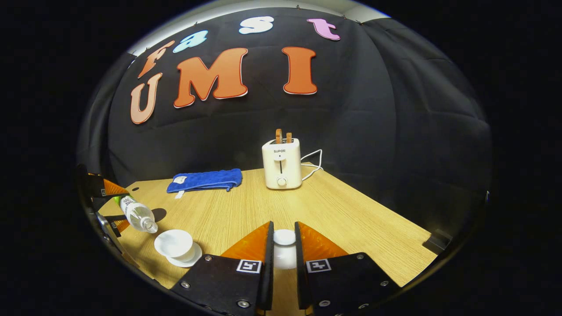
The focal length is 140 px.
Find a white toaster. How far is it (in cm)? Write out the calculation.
Position in the image: (282, 154)
Opposite edges: (263, 165), (300, 162)
Span in the image = sqrt((300 - 263)^2 + (165 - 162)^2) = 37 px
Physical span: about 11.9 cm
Depth = focal length * physical span / span in the image = 140 * 11.9 / 37 = 45.0 cm
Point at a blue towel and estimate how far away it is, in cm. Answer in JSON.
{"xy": [223, 179], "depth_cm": 52.4}
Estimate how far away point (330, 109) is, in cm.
62.9
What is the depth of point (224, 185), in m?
0.486
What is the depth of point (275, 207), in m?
0.350
